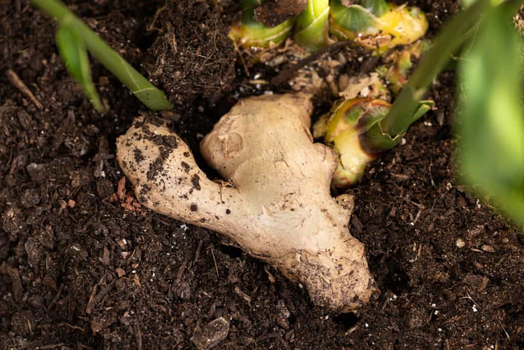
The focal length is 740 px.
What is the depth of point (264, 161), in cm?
33.0
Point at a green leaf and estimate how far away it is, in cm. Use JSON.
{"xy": [77, 62], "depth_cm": 27.0}
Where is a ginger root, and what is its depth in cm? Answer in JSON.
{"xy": [257, 192], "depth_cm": 32.6}
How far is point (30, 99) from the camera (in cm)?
35.4
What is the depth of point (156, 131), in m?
0.334
